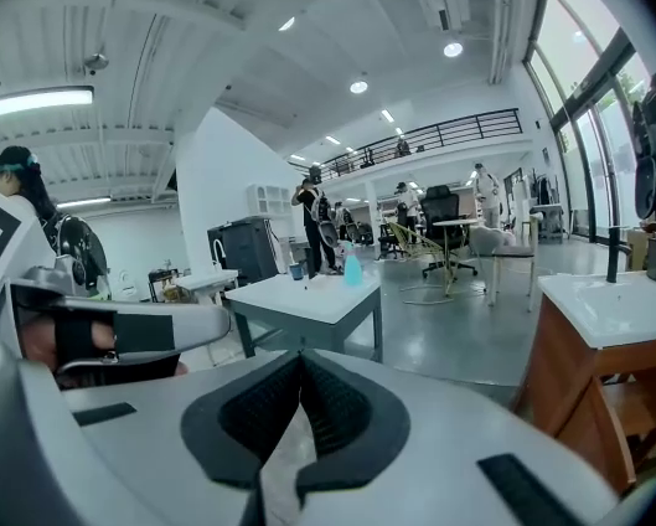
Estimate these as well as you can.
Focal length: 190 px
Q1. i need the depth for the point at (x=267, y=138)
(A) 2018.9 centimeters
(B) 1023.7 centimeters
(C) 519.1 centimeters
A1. (C) 519.1 centimeters

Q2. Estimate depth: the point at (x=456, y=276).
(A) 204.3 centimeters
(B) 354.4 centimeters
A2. (A) 204.3 centimeters

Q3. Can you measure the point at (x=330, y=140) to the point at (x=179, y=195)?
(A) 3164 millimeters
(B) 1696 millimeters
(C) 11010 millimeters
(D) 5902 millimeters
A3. (D) 5902 millimeters

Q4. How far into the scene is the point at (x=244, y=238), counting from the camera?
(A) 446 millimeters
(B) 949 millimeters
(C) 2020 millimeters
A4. (C) 2020 millimeters

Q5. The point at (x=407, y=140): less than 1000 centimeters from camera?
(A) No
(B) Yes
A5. (B) Yes

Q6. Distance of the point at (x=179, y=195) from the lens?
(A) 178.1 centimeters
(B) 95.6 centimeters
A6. (A) 178.1 centimeters

